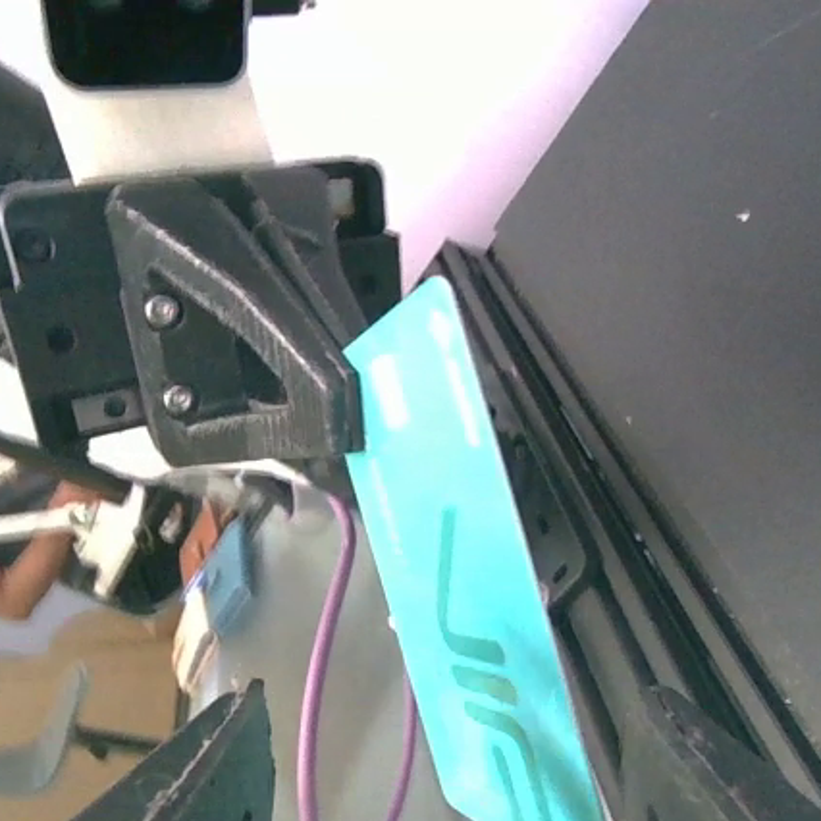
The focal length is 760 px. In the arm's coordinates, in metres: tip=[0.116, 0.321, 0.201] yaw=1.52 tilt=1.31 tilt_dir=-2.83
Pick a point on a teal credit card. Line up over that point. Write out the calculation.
Teal credit card: pixel (440, 515)
Spot straight below the gripper: (543, 752)
Offset right in the picture ≈ 0.001 m
Offset up in the picture ≈ 0.031 m
Picture right, in the arm's axes = (cos(yaw), sin(yaw)) = (cos(1.52), sin(1.52)) = (0.051, 0.999)
Picture up, in the arm's axes = (-sin(yaw), cos(yaw)) = (-0.999, 0.051)
Move = offset right × picture right + offset up × picture up = 0.001 × (0.051, 0.999) + 0.031 × (-0.999, 0.051) = (-0.031, 0.003) m
New position = tip + move = (0.116, 0.321) + (-0.031, 0.003) = (0.085, 0.324) m
Distance to move = √((-0.031)² + 0.003²) = 0.031 m
Lined up before moving (within 0.02 m)? 0.031 ≥ 0.02, so no
